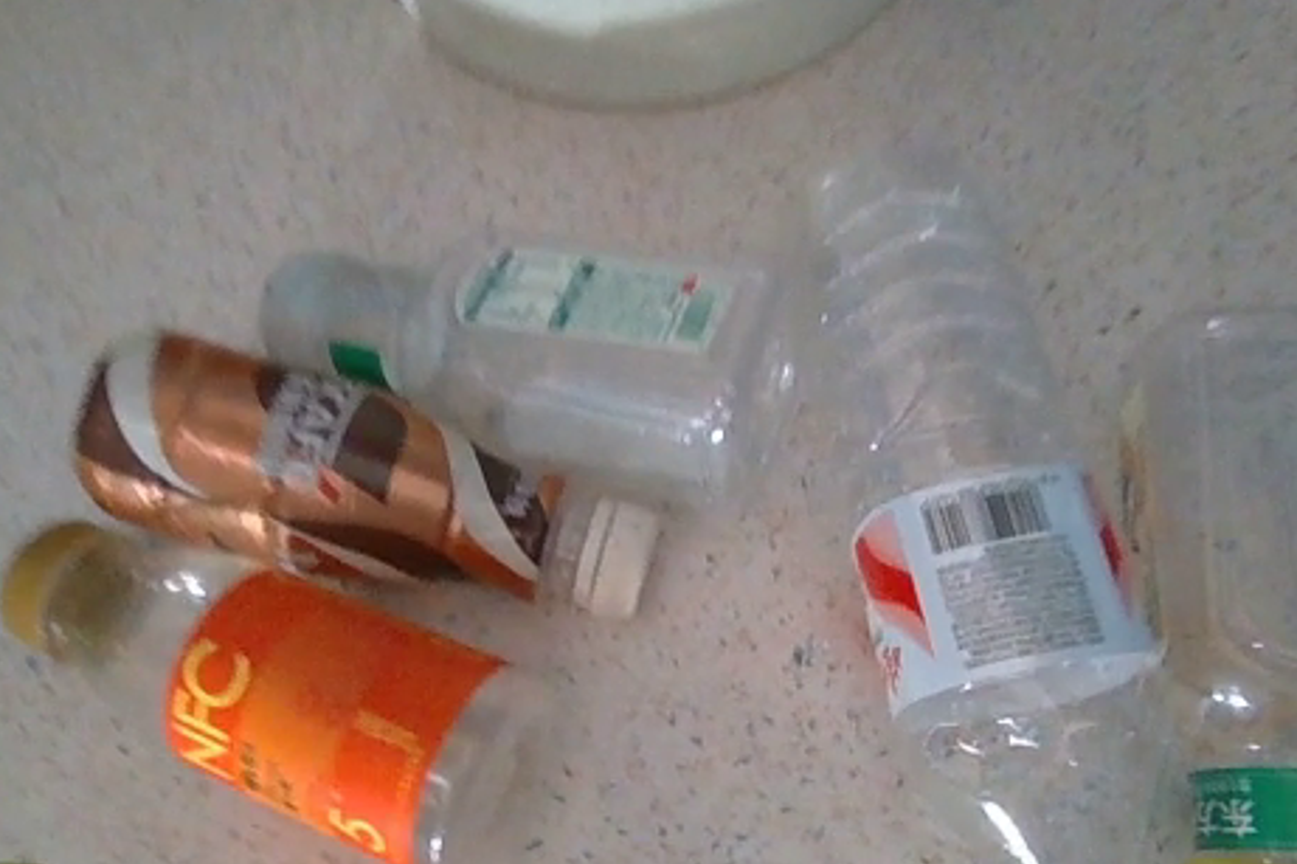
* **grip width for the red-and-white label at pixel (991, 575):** 6.0 cm
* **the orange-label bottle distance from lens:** 26.5 cm
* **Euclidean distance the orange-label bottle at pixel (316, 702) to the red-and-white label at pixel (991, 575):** 16.3 cm
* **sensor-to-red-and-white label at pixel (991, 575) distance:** 25.8 cm
